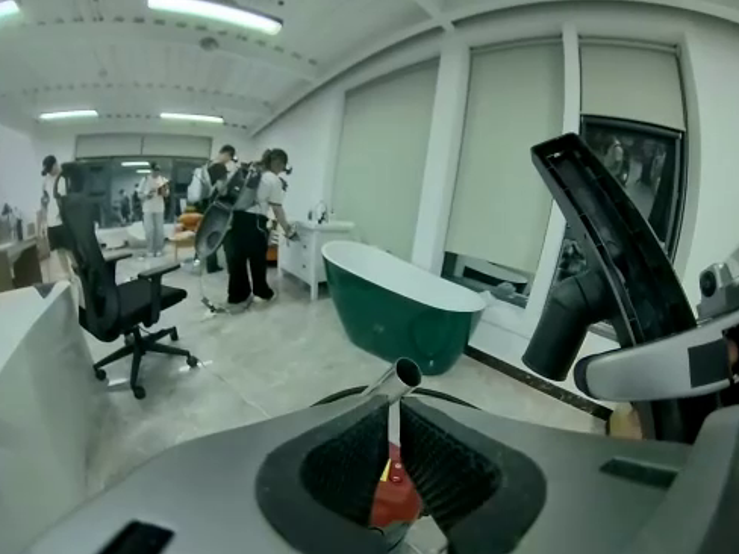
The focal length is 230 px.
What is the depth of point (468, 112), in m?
1.594
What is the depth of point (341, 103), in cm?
249.5
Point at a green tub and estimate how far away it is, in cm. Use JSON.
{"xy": [400, 301], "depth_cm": 128.5}
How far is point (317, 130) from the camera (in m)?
2.743
